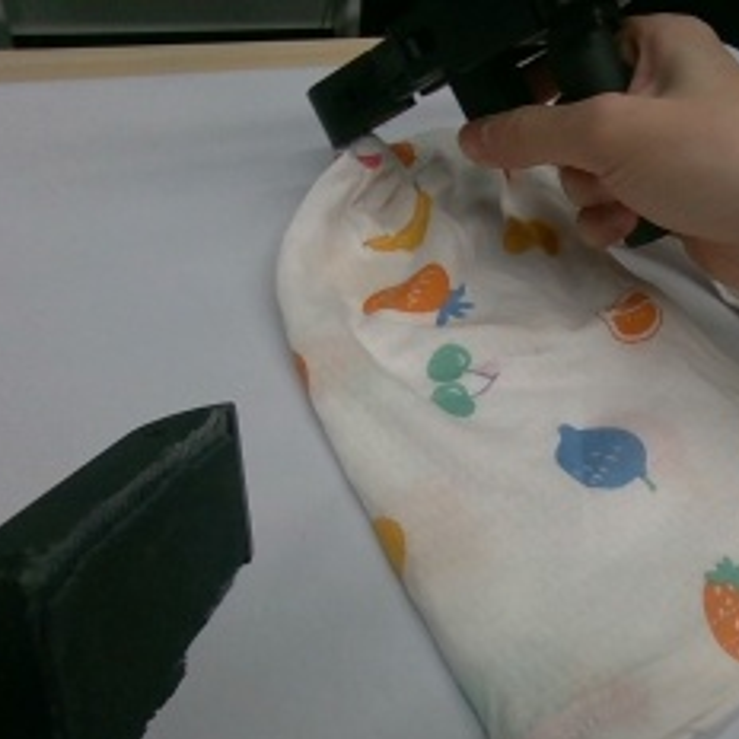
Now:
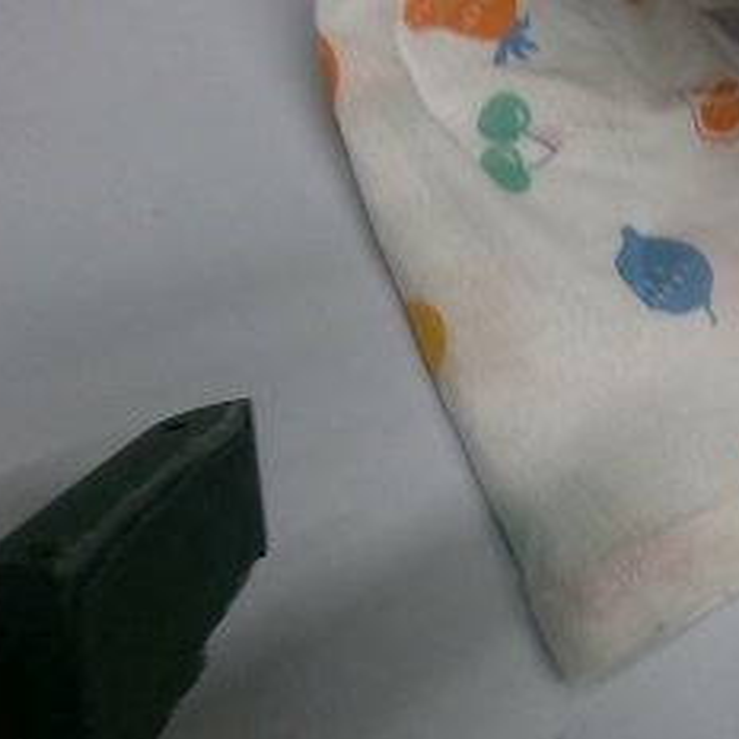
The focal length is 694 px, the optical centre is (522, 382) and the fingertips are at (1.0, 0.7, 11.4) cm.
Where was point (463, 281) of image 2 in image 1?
[419, 496]
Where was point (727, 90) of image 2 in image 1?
[637, 301]
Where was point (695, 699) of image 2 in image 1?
out of view
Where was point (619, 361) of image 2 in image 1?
[566, 537]
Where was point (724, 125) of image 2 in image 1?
[638, 329]
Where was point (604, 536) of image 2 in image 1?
[559, 690]
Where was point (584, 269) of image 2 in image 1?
[526, 466]
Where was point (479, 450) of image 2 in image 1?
[439, 630]
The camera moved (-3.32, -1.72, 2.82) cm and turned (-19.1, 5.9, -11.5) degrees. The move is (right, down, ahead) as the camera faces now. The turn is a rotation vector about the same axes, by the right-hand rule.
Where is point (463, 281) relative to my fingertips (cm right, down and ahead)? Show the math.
Same point in image 1: (419, 496)
Lens distortion: small
With the camera's turn undone = (419, 496) rotated by (19.1, -5.9, 11.5) degrees = (346, 233)
Shift in x = 346 - 463 = -117 px
Pixels from centre = 346 - 522 = -176 px
Depth = (focal length * move right - pixels from centre * move ahead) / shift = (694 * (-3.32) - (-176) * 2.82) / (-117) = (-2304.08 - (-496.32)) / (-117) = -1807.76 / (-117) = 15.5 cm
Right of the camera = (x - centre x) * depth / focal length = (463 - 522) * 15.5 / 694 = -1.3 cm
Down from the camera = (y - centre y) * depth / focal length = (281 - 382) * 15.5 / 694 = -2.3 cm
Offset = (right, down, depth) - fingertips = (-1.3, -2.3, 15.5) - (1.0, 0.7, 11.4) = (-2.3, -3.0, 4.1) cm
If I closed now, would that point be between the fingertips? no
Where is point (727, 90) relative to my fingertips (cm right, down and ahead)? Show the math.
Same point in image 1: (637, 301)
Lens distortion: small
With the camera's turn undone = (637, 301) rotated by (19.1, -5.9, 11.5) degrees = (611, 72)
Shift in x = 611 - 727 = -116 px
Pixels from centre = 611 - 522 = 89 px
Depth = (focal length * move right - pixels from centre * move ahead) / shift = (694 * (-3.32) - 89 * 2.82) / (-116) = (-2304.08 - 250.98) / (-116) = -2555.06 / (-116) = 22.0 cm
Right of the camera = (x - centre x) * depth / focal length = (727 - 522) * 22.0 / 694 = 6.5 cm
Down from the camera = (y - centre y) * depth / focal length = (90 - 382) * 22.0 / 694 = -9.3 cm
Offset = (right, down, depth) - fingertips = (6.5, -9.3, 22.0) - (1.0, 0.7, 11.4) = (5.5, -10.0, 10.6) cm
If I closed now, would that point be between the fingertips? no
